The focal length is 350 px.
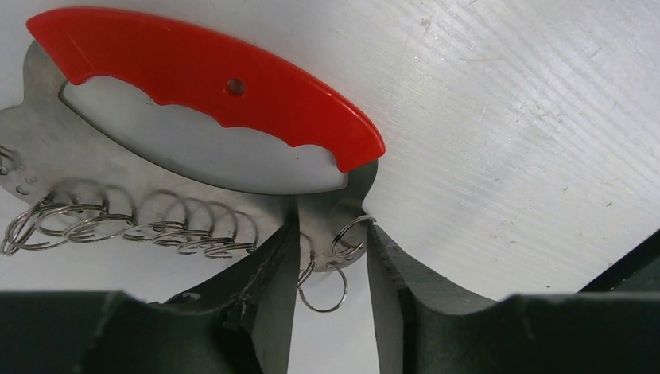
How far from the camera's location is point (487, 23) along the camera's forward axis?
114mm

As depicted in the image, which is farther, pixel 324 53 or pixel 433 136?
pixel 433 136

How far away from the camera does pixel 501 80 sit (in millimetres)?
125

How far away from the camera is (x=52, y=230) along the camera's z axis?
0.142 meters

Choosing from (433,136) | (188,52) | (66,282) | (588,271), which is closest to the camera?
(188,52)

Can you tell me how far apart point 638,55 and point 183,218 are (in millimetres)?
186

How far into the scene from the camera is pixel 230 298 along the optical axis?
0.233 feet

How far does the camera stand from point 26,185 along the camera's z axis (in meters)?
0.130

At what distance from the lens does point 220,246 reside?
0.508ft

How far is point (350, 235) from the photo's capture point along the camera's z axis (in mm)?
156

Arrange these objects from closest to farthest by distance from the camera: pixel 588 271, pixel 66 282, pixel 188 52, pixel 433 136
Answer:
pixel 188 52 → pixel 433 136 → pixel 66 282 → pixel 588 271

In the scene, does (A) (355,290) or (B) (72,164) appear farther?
(A) (355,290)

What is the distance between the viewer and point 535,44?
0.119 m

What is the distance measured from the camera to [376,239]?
121mm

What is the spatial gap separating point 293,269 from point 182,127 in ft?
0.214

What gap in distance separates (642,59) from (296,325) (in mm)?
196

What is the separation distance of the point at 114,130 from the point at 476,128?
0.441 feet

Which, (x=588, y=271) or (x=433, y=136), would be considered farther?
(x=588, y=271)

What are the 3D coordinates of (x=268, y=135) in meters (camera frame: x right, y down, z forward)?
(-0.023, -0.019, 0.129)

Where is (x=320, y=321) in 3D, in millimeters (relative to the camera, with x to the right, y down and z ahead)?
(-6, 75, 193)

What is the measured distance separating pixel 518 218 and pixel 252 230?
0.409 feet

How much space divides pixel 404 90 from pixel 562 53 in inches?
2.28

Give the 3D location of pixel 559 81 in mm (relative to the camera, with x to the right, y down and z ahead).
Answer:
(86, -39, 127)
